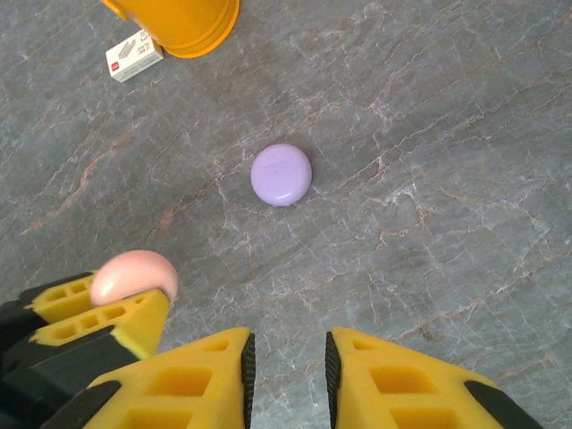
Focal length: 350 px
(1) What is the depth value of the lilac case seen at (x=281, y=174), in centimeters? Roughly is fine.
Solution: 27 centimeters
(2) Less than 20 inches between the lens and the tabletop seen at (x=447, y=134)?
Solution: Yes
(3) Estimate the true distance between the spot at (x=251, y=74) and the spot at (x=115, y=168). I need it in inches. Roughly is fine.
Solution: 6 inches
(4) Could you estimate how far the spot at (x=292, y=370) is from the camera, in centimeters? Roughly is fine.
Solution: 27 centimeters
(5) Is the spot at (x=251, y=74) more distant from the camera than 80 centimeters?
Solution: No
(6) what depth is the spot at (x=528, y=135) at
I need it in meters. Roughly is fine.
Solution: 0.24 meters
